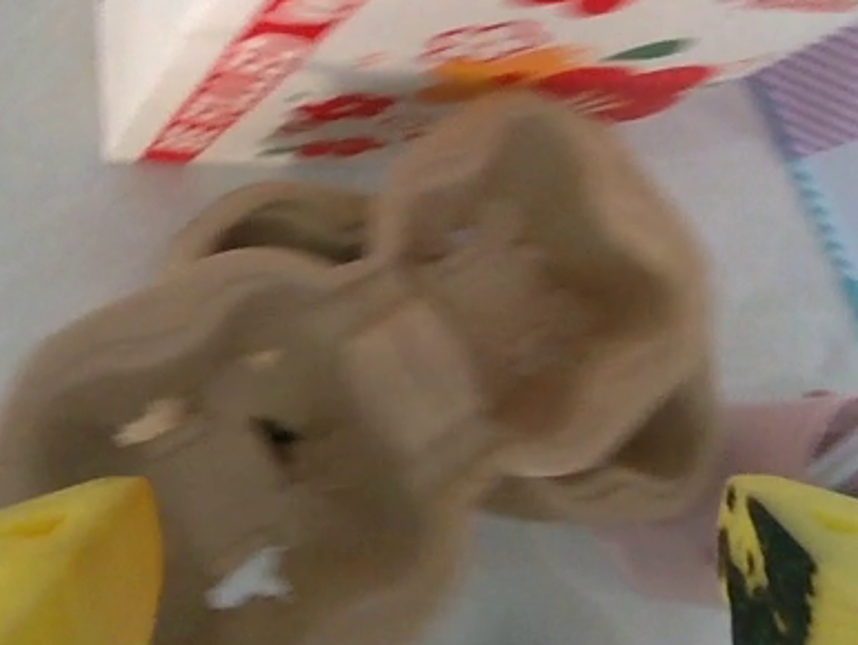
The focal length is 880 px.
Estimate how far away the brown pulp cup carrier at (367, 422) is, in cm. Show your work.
Actual size ≈ 12.5 cm
Edge pixels: (238, 194), (455, 575)
Size in pixels = sqrt((455 - 238)^2 + (575 - 194)^2) = 438 px
Distance = focal length * actual size / size in pixels = 880 * 12.5 / 438 = 25.1 cm
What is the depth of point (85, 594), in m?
0.076
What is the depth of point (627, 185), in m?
0.287
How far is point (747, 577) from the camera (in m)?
0.086
